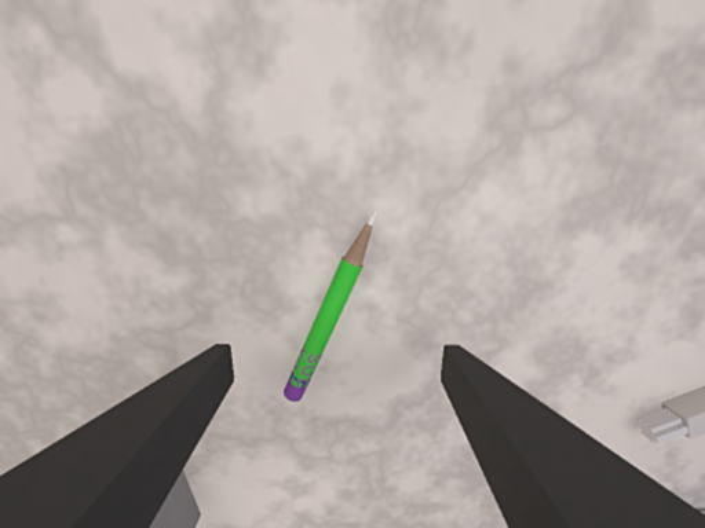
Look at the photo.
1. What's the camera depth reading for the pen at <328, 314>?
11.2cm
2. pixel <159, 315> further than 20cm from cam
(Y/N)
N
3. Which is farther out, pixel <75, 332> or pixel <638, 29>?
pixel <75, 332>
